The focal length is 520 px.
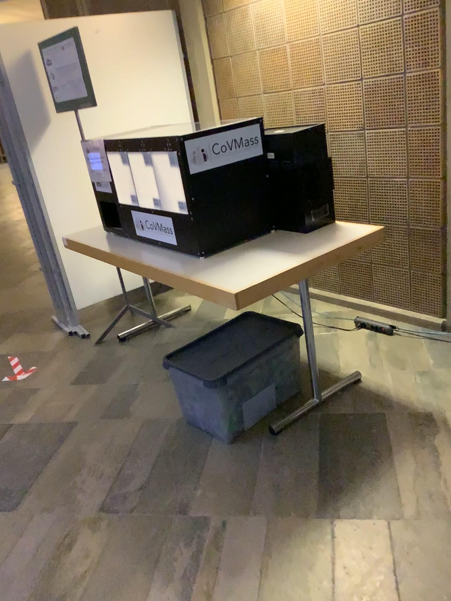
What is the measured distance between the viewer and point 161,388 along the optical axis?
2739 millimetres

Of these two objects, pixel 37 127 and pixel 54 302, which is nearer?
pixel 37 127

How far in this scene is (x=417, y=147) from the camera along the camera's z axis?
2573 mm

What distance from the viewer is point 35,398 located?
2858mm

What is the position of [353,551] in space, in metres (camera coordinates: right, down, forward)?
(0.40, 0.79, 1.64)

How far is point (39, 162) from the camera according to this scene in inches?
129

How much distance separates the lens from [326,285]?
3439 millimetres

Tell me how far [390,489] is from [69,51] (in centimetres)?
266

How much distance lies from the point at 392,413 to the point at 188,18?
2813 mm

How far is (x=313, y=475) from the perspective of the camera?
1972 mm

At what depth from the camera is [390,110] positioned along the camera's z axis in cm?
262

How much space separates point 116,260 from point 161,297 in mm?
1254

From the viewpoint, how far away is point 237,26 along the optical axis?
3.18m

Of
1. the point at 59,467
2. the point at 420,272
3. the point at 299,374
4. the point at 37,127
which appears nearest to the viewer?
the point at 59,467

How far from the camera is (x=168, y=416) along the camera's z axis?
8.20ft

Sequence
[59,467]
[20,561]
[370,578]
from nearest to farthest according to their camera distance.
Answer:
[370,578] → [20,561] → [59,467]

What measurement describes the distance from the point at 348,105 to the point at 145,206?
1247mm

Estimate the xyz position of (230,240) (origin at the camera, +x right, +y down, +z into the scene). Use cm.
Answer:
(2, -26, 231)

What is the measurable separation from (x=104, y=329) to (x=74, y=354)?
0.31 meters

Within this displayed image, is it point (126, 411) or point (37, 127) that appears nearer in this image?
point (126, 411)

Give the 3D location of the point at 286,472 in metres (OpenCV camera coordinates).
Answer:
(0.24, 0.66, 2.01)

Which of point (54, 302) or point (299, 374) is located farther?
point (54, 302)

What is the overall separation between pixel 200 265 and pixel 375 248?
122 cm
